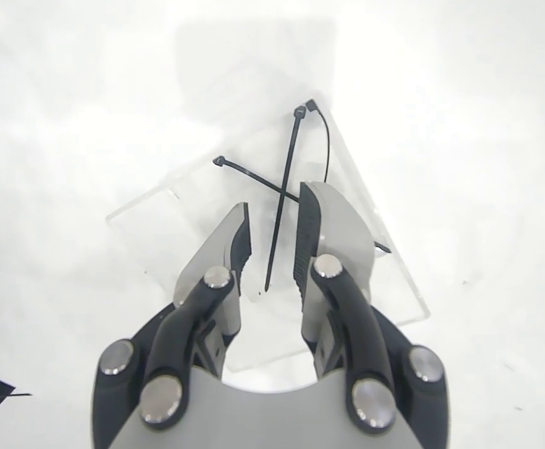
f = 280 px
Estimate the distance between the camera and point (326, 223). In millimetres, please.
96 mm.
Has point (52, 386) got more than 400 mm of space between it and the camera? Write 1 for yes and 0 for no.
0
Of point (109, 434) and point (399, 271), is the latter farther from the camera? Write 1 for yes and 0 for no.
1
